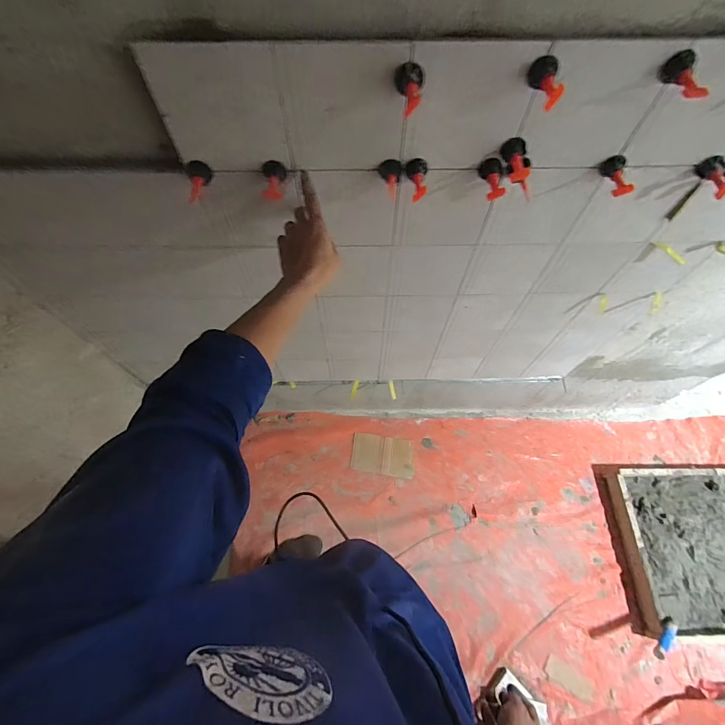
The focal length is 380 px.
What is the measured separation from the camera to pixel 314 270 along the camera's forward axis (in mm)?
496

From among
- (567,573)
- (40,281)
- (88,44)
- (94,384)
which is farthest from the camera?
(567,573)

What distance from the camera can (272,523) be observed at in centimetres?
138.9

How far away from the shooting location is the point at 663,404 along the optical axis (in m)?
1.578

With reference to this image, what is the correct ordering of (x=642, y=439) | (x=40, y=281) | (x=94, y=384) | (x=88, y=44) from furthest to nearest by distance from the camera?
(x=642, y=439) → (x=94, y=384) → (x=40, y=281) → (x=88, y=44)

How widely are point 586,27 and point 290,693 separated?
0.644 metres

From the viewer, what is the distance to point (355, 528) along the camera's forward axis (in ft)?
4.491

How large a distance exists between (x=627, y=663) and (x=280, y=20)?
183.8 cm

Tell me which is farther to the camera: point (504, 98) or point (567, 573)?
point (567, 573)

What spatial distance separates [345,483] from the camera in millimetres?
1445

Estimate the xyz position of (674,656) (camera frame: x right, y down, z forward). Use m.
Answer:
(1.030, 0.972, 1.244)

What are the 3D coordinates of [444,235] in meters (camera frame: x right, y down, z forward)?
(0.144, -0.222, 0.658)

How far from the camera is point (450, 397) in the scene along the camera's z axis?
4.893ft

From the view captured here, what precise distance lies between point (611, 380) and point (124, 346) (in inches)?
60.57

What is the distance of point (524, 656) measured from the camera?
48.55 inches

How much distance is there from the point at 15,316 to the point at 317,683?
0.911m

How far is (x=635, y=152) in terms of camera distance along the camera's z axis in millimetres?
517

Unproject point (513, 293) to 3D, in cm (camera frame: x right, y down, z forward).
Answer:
(32.6, -14.9, 81.1)

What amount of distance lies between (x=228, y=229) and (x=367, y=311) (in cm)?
35.0

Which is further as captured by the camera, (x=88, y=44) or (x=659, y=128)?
(x=659, y=128)

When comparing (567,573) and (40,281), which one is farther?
(567,573)

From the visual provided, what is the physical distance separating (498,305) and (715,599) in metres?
1.354

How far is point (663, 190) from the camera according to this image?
57.6cm
